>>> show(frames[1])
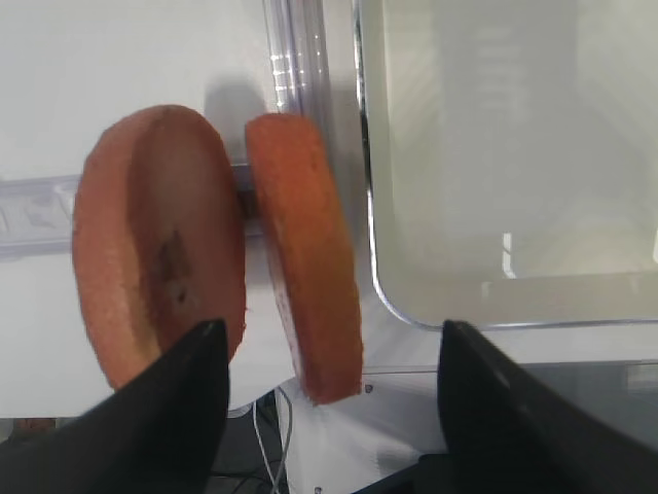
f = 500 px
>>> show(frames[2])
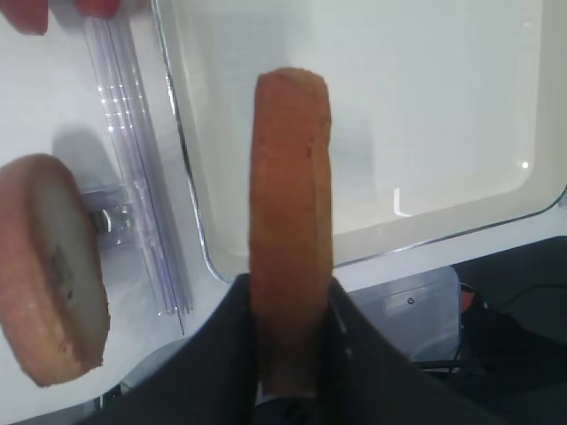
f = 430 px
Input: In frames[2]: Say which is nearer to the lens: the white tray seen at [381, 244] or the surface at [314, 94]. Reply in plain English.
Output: The surface at [314, 94], I think.
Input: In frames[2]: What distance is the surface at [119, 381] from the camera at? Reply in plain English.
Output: It's about 27.5 centimetres away.
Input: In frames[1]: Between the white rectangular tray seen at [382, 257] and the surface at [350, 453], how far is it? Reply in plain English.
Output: My estimate is 40.4 centimetres.
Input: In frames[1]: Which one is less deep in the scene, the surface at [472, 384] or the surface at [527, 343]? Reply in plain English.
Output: Going with the surface at [472, 384].
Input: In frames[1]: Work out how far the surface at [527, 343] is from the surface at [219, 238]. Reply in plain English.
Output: Around 15.1 centimetres.
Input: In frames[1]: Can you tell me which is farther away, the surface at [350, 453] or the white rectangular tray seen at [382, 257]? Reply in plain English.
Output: My answer is the surface at [350, 453].
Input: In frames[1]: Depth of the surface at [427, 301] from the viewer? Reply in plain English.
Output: 21.7 centimetres.
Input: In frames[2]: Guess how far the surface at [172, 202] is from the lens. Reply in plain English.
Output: 25.0 centimetres.
